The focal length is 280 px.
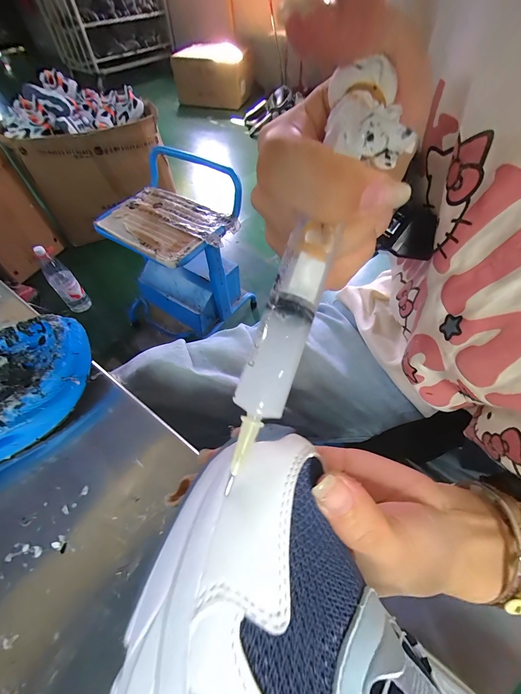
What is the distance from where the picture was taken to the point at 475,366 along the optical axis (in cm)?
14.4

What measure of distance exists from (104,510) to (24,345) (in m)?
0.14

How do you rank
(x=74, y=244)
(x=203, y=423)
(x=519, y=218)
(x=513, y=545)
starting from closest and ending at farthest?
(x=519, y=218)
(x=513, y=545)
(x=203, y=423)
(x=74, y=244)

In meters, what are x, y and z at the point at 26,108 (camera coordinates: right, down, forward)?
(-0.931, -0.949, 1.119)

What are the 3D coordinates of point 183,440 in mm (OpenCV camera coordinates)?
(-59, 71, 214)

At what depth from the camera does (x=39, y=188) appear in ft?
4.09

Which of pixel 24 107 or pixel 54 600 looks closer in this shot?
pixel 54 600

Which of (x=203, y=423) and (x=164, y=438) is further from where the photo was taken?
(x=203, y=423)

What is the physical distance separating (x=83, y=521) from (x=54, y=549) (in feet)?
0.07

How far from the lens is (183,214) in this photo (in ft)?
2.84

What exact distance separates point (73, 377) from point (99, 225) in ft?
2.69

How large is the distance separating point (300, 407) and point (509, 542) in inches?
8.27

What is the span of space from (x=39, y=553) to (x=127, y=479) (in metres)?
0.06

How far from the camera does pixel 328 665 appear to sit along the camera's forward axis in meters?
0.08

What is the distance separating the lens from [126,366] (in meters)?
0.34

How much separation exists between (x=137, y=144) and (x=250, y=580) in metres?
1.68

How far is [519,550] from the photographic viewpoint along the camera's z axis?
0.15 metres

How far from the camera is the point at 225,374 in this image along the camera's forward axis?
326mm

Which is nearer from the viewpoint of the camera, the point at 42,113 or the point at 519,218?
the point at 519,218

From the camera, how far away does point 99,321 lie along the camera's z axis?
1210 millimetres

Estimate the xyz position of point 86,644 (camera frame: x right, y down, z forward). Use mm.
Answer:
(-95, 163, 154)

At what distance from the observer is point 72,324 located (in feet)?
0.72

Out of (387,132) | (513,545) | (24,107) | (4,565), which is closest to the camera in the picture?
(387,132)
